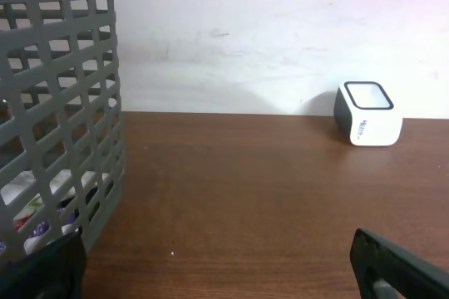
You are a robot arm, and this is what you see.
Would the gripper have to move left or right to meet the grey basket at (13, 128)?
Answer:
left
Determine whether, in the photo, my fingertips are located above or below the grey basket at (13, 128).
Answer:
below
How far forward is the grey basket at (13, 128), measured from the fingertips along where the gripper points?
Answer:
7.3 centimeters
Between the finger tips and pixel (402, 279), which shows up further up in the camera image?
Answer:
the finger tips
